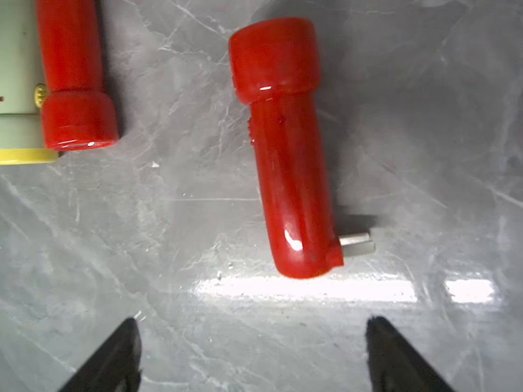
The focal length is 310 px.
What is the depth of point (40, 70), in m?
0.24
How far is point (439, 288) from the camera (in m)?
0.17
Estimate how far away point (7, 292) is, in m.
0.30
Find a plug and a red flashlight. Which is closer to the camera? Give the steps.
Plug: at (357, 245), depth ≈ 17.6 cm
Red flashlight: at (287, 155), depth ≈ 15.4 cm
Comparison: 15.4 < 17.6
Closer: red flashlight
